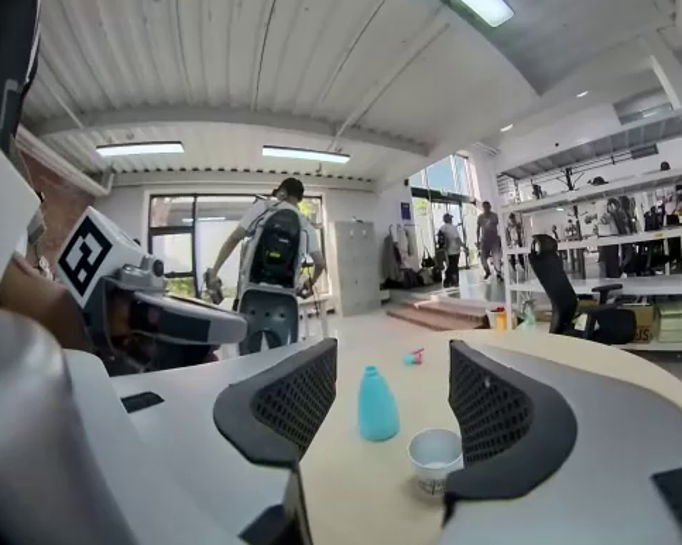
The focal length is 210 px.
> So how far away from us is the spot at (487, 92) in this picture?
[A] 151 cm [B] 42 cm [C] 80 cm [D] 22 cm
A
> how far away is the spot at (252, 157) from the camera in this shot
[A] 329 cm [B] 166 cm
A
> please estimate depth for the spot at (500, 307)
[A] 336 cm [B] 234 cm [C] 695 cm [D] 483 cm
B
> closest to cam between the spot at (355, 223) and the spot at (288, 137)?
[A] the spot at (355, 223) [B] the spot at (288, 137)
B
> is the spot at (312, 89) more distant from the lens than the spot at (290, 126)
[A] Yes [B] No
B
> Determine the distance from the spot at (288, 137) to the spot at (252, 157).
[A] 131 cm [B] 64 cm [C] 92 cm [D] 45 cm
C
> What's the straight distance from the spot at (487, 92) over to the spot at (500, 307)?
[A] 547 cm [B] 1101 cm [C] 135 cm [D] 272 cm
D
